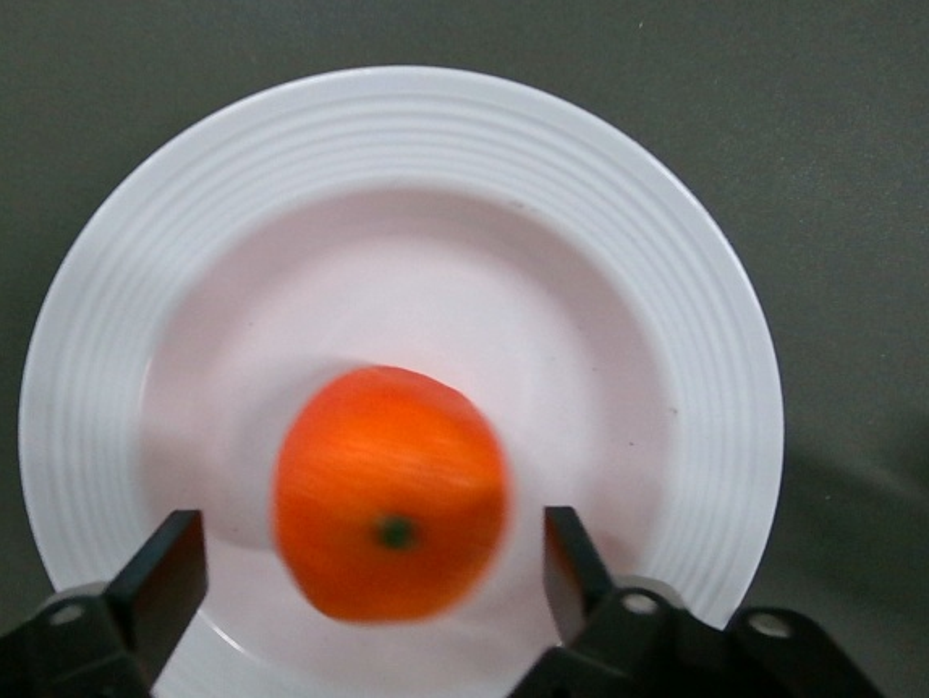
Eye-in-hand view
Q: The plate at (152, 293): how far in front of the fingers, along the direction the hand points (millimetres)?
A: roughly 27 millimeters
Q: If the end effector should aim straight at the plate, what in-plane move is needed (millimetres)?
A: left by 68 millimeters, up by 67 millimeters
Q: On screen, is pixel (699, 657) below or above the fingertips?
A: below
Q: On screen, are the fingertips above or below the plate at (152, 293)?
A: below
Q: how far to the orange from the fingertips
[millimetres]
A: roughly 27 millimeters
